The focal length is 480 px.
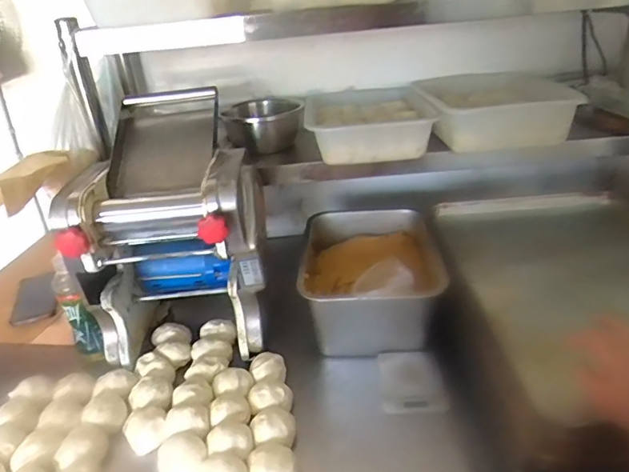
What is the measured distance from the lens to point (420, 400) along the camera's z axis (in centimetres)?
78.6

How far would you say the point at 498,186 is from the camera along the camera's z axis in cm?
134.8

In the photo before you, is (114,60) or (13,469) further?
(114,60)

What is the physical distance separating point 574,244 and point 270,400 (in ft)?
2.699

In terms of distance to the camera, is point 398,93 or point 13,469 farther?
point 398,93

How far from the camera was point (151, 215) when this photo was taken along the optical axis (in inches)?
30.05

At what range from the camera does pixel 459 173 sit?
1.147 metres

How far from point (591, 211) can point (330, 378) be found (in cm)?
70.0

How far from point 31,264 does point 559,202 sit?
3.899 ft

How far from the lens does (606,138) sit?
105.4 cm

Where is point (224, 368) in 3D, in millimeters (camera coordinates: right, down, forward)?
(-159, 234, 843)

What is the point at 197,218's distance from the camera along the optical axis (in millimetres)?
753

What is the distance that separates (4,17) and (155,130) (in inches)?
18.70

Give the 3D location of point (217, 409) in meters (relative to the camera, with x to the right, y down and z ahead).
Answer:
(-0.152, 0.271, 0.746)

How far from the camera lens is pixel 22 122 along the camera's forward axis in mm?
1195

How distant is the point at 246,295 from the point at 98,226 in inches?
10.41

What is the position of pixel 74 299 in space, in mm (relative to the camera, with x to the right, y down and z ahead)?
(-440, 117, 876)

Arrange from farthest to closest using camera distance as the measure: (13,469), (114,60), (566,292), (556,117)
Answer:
(114,60) → (556,117) → (566,292) → (13,469)

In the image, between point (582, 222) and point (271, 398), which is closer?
point (271, 398)

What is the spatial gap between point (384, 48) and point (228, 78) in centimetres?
38.3

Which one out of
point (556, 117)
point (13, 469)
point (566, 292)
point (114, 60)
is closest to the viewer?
point (13, 469)

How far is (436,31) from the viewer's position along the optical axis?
1031 millimetres

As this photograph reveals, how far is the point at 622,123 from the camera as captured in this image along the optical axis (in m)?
1.043
